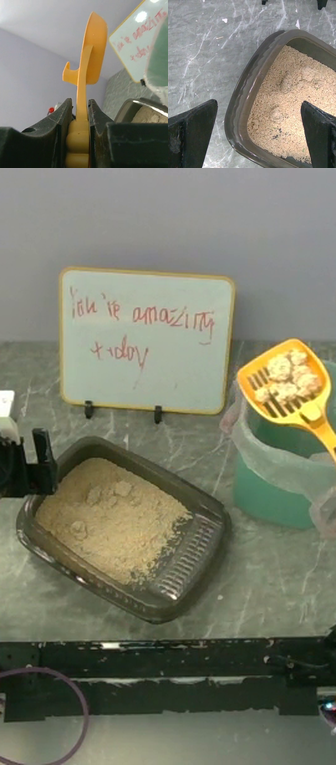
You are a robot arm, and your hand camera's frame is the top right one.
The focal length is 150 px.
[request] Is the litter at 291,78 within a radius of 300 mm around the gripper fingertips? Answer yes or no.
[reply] Yes
